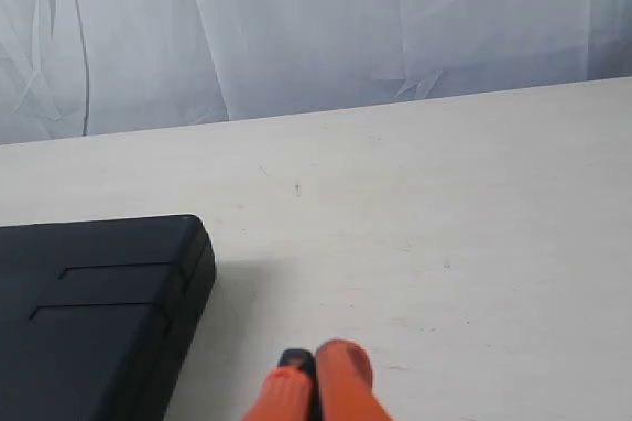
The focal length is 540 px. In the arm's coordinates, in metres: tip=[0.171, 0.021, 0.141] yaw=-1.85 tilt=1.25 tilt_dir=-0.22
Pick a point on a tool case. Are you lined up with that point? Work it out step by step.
Tool case: at (66, 343)
Going straight down, the gripper lands: below the picture
Error right in the picture ≈ -0.154 m
Error up in the picture ≈ 0.122 m
Picture right, in the arm's axes = (cos(yaw), sin(yaw)) = (cos(-1.85), sin(-1.85)) = (-0.276, -0.961)
Picture up, in the arm's axes = (-sin(yaw), cos(yaw)) = (0.961, -0.276)
Move = error right · picture right + error up · picture up = -0.154 · (-0.276, -0.961) + 0.122 · (0.961, -0.276) = (0.160, 0.114) m
New position = tip + move = (0.171, 0.021) + (0.160, 0.114) = (0.331, 0.135) m
Distance to move = √(0.160² + 0.114²) = 0.196 m
Lined up (within 0.02 m)? 0.196 ≥ 0.02, so no
